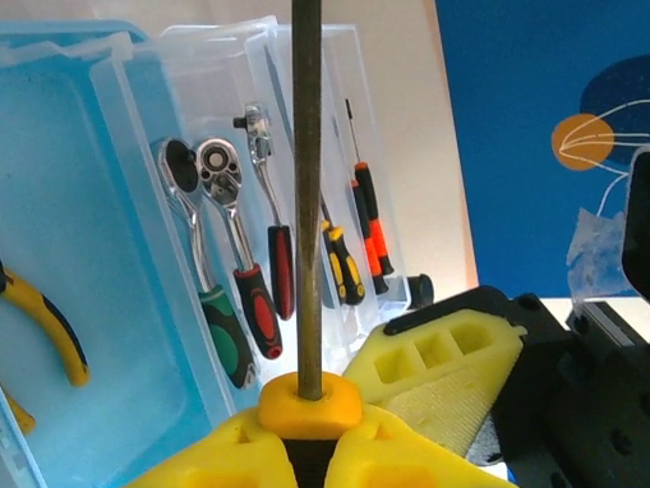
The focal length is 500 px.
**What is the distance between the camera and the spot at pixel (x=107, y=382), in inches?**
approx. 12.3 inches

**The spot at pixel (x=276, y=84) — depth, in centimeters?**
approx. 30.3 centimeters

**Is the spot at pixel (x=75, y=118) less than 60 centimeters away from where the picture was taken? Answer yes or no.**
yes

